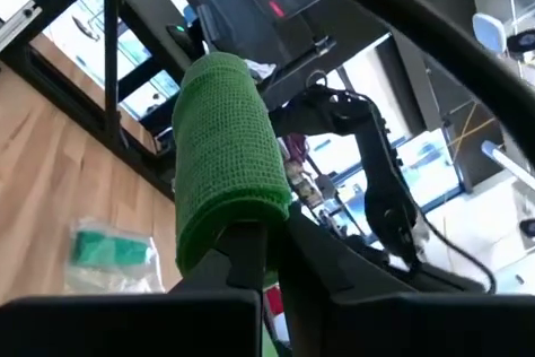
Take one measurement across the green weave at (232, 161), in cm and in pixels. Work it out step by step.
Real span ≈ 3.4 cm
Edge pixels: (176, 163), (281, 161)
Span in the image = √((281 − 176)² + (163 − 161)²) = 105 px
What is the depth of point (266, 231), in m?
0.087
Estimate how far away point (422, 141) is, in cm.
441.7
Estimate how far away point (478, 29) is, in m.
2.304
